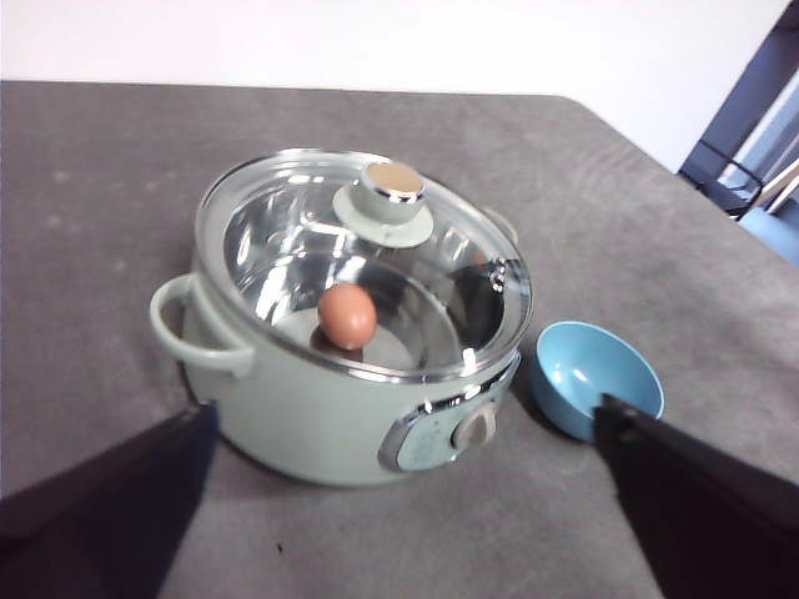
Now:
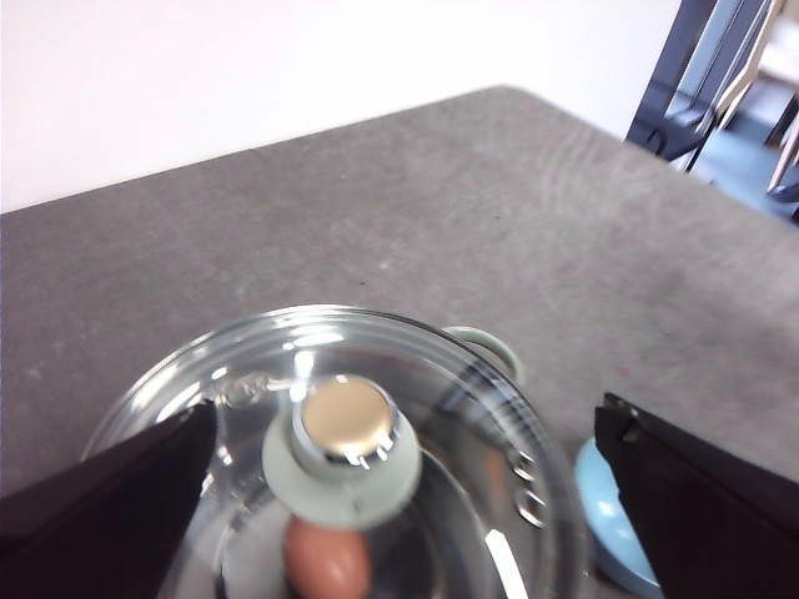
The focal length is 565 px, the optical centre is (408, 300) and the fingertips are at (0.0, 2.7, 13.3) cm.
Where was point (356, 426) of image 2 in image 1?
[399, 186]
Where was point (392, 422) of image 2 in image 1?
[421, 192]
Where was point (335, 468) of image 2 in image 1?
[381, 199]
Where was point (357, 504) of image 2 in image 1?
[387, 235]
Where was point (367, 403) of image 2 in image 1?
[409, 178]
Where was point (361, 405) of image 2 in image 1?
[405, 178]
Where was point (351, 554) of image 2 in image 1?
[366, 313]
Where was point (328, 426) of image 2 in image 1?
[382, 180]
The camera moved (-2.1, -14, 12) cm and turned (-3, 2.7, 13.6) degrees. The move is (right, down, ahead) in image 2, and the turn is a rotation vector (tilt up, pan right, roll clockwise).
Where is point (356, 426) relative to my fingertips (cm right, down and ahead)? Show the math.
In image 1: (399, 186)
Lens distortion: small
Without the rotation = (399, 186) rotated by (3, -2.7, -13.6) degrees = (342, 163)
Shift in y = 163 - 426 = -263 px
Pixels from centre = 163 - 300 = -137 px
Depth = (focal length * move down - pixels from centre * move ahead) / shift = (565 * (-14) - (-137) * 12) / (-263) = (-7910 - (-1644)) / (-263) = -6266 / (-263) = 23.8 cm
Right of the camera = (x - centre x) * depth / focal length = (356 - 408) * 23.8 / 565 = -2.2 cm
Down from the camera = (y - centre y) * depth / focal length = (426 - 300) * 23.8 / 565 = 5.3 cm
Offset = (right, down, depth) - fingertips = (-2.2, 5.3, 23.8) - (0.0, 2.7, 13.3) = (-2.2, 2.6, 10.5) cm
Between the fingers? no
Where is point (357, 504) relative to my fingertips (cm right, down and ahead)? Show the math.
In image 1: (387, 235)
Lens distortion: small
Without the rotation = (387, 235) rotated by (3, -2.7, -13.6) degrees = (342, 215)
Shift in y = 215 - 504 = -289 px
Pixels from centre = 215 - 300 = -85 px
Depth = (focal length * move down - pixels from centre * move ahead) / shift = (565 * (-14) - (-85) * 12) / (-289) = (-7910 - (-1020)) / (-289) = -6890 / (-289) = 23.8 cm
Right of the camera = (x - centre x) * depth / focal length = (357 - 408) * 23.8 / 565 = -2.1 cm
Down from the camera = (y - centre y) * depth / focal length = (504 - 300) * 23.8 / 565 = 8.6 cm
Offset = (right, down, depth) - fingertips = (-2.1, 8.6, 23.8) - (0.0, 2.7, 13.3) = (-2.1, 5.9, 10.5) cm
Between the fingers? no
